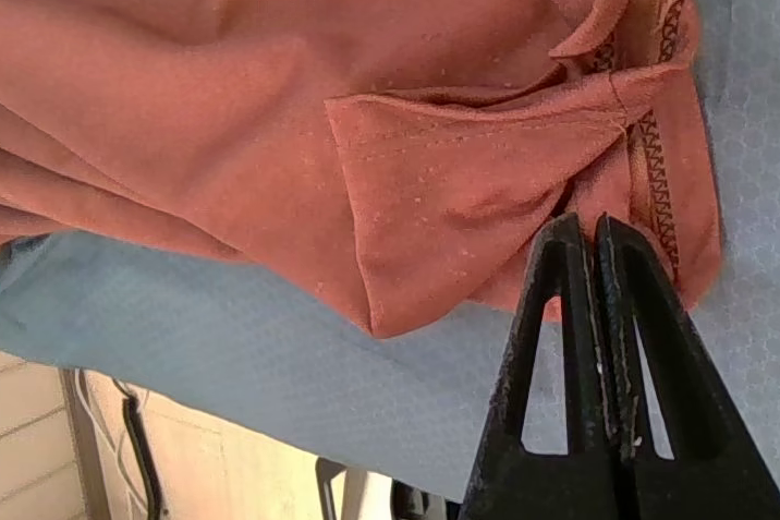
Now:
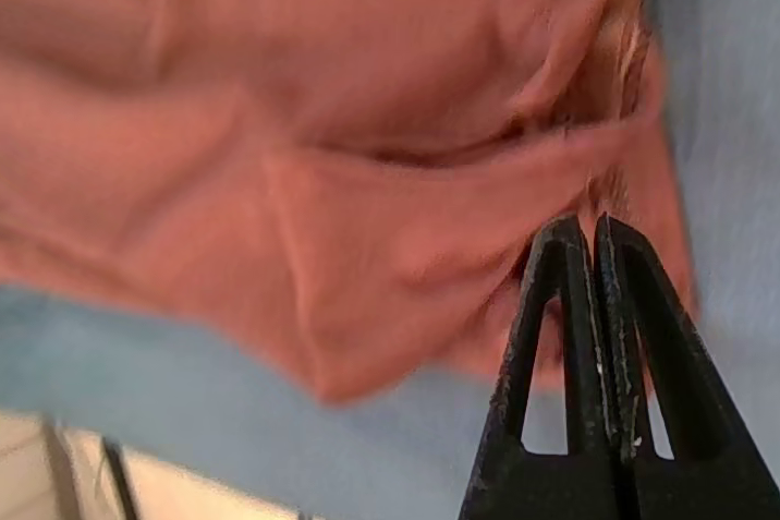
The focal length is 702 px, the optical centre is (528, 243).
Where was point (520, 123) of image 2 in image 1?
[564, 70]
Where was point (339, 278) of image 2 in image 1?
[397, 208]
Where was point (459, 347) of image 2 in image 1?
[500, 283]
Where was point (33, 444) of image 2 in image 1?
[59, 413]
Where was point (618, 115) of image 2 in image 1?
[655, 61]
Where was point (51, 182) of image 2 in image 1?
[124, 126]
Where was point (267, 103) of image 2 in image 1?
[330, 49]
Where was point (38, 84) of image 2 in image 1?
[114, 33]
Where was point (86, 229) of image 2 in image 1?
[155, 170]
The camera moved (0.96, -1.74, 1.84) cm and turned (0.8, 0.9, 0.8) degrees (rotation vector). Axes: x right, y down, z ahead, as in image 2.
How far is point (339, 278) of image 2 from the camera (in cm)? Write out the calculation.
Match in image 1: (397, 208)
Lens distortion: small
With the camera's turn undone = (397, 208) rotated by (-0.8, -0.9, -0.8) degrees = (385, 220)
Shift in y = 220 - 278 = -58 px
Pixels from centre = 220 - 243 = -23 px
Depth = (focal length * move down - pixels from centre * move ahead) / shift = (702 * (-1.74) - (-23) * 1.84) / (-58) = (-1221.48 - (-42.32)) / (-58) = -1179.16 / (-58) = 20.3 cm
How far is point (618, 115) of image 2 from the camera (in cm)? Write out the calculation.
Match in image 1: (655, 61)
Lens distortion: small
With the camera's turn undone = (655, 61) rotated by (-0.8, -0.9, -0.8) degrees = (641, 70)
Shift in y = 70 - 115 = -45 px
Pixels from centre = 70 - 243 = -173 px
Depth = (focal length * move down - pixels from centre * move ahead) / shift = (702 * (-1.74) - (-173) * 1.84) / (-45) = (-1221.48 - (-318.32)) / (-45) = -903.16 / (-45) = 20.1 cm
